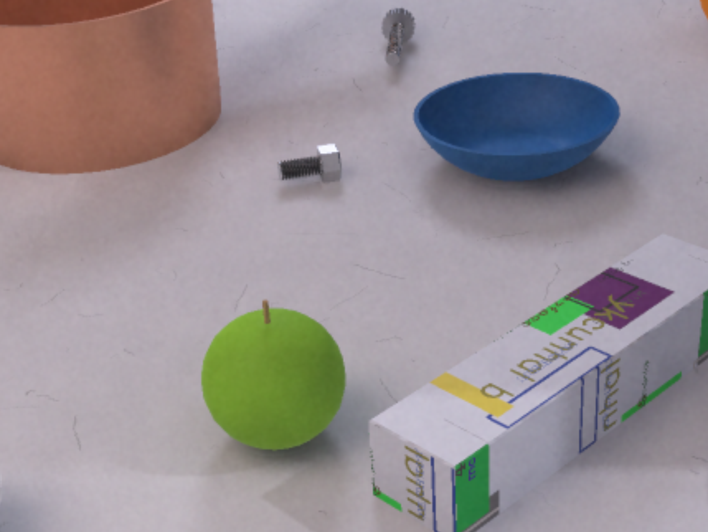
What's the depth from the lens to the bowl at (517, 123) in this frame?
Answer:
~32.6 inches
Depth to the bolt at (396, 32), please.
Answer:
~37.5 inches
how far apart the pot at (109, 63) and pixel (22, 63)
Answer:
~2.0 inches
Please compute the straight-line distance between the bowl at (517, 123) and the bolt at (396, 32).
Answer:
~6.3 inches
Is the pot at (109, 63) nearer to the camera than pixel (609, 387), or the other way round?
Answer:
pixel (609, 387)
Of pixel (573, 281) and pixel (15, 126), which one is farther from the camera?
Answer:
pixel (15, 126)
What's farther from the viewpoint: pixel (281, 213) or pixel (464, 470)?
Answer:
pixel (281, 213)
